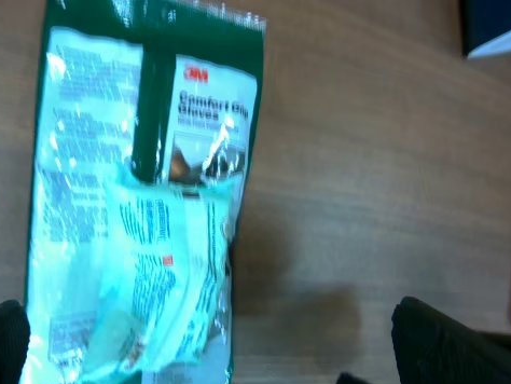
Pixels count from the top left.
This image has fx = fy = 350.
How much further along its pointing direction must the tool tip go to reach the level of the teal packet at pixel column 151, row 70?
=> 148 mm
Which way should the end effector shift to line up with the white barcode scanner, left or right?
=> Right
If the hand keeps moving straight where it points, how far until the fingertips are level with the white barcode scanner?
=> 252 mm
by how far is the white barcode scanner above or below the gripper axis in the wrist cam image
=> 72 mm up
What's the image-vertical offset of the teal packet at pixel column 151, row 70 from the gripper's line in the wrist camera?
=> 47 mm up
Which side of the fingers is the teal packet at pixel column 151, row 70 on, and how far over?
=> 35 mm left
